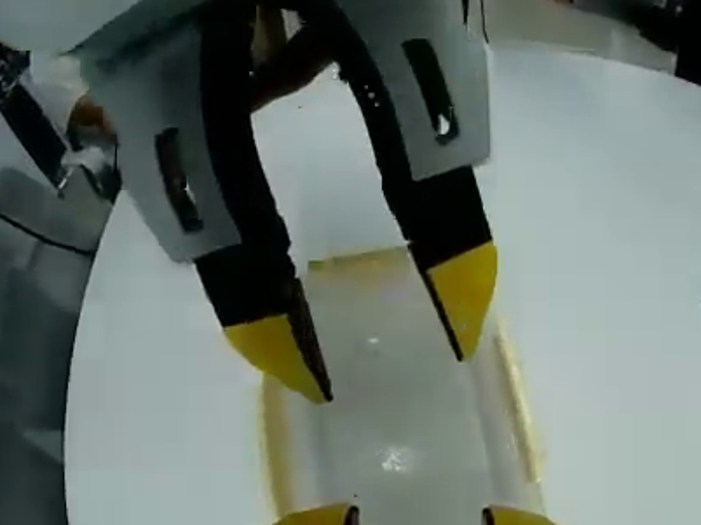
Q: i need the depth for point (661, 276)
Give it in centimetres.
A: 22.9 centimetres
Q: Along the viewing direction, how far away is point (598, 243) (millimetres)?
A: 256 millimetres
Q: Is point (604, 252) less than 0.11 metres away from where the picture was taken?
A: Nope
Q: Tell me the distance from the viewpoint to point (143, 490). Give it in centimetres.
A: 19.8 centimetres
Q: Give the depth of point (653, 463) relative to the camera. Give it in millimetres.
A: 152 millimetres
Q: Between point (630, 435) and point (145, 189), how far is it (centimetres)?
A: 28.0 centimetres
